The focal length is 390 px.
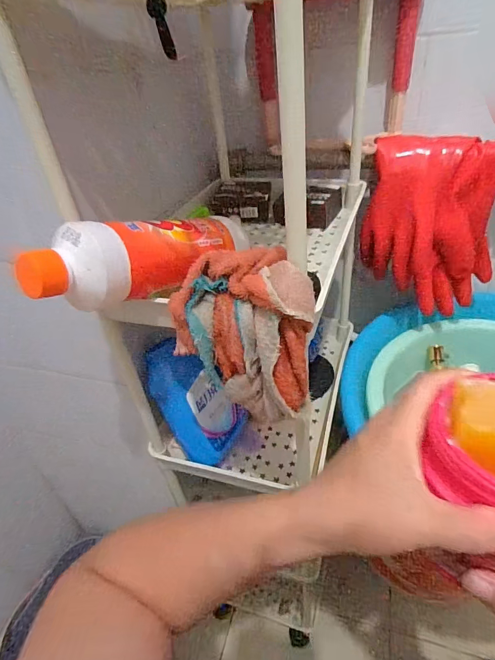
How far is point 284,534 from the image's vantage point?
0.793 feet

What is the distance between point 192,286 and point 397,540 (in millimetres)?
195

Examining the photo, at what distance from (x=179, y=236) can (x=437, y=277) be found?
41.7cm

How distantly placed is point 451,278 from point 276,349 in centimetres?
43.4

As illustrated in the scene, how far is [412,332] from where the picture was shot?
630 millimetres

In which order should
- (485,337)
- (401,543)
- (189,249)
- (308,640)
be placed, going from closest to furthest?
1. (401,543)
2. (189,249)
3. (485,337)
4. (308,640)

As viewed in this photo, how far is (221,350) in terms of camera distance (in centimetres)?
29.0

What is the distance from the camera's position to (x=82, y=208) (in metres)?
0.331

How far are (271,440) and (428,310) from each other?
302 millimetres

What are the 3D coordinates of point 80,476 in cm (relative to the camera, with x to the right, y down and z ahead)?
(-19.6, 17.1, 45.3)

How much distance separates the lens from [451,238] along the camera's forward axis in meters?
0.523

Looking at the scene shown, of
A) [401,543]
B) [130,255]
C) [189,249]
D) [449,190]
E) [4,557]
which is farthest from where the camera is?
[449,190]

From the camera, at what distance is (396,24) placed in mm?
466

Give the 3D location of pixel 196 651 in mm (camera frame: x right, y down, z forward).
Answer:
(-95, 597, 719)

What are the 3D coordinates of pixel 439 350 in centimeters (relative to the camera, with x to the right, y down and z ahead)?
(31.0, 3.4, 62.5)

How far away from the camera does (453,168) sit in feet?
1.603

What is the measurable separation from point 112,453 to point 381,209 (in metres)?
0.475

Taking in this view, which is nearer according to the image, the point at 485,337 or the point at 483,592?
the point at 483,592

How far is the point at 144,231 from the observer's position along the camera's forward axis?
29.1 centimetres

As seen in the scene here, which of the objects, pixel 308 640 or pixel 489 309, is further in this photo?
pixel 308 640

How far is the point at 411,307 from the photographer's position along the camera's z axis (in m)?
0.651

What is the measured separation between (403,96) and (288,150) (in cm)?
40.8

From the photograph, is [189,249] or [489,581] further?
[189,249]
